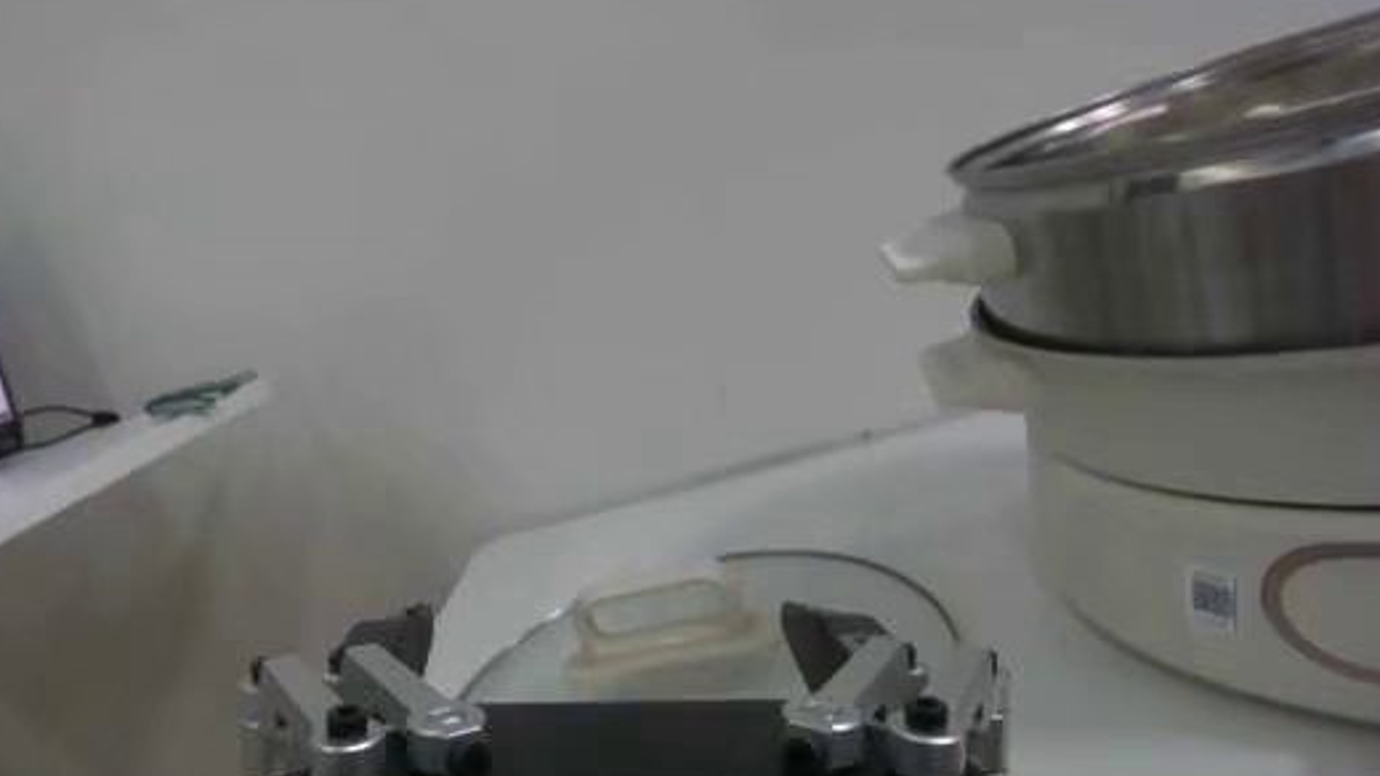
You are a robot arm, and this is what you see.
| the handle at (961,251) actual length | 5.7 cm |
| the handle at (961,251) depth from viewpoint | 36.0 cm |
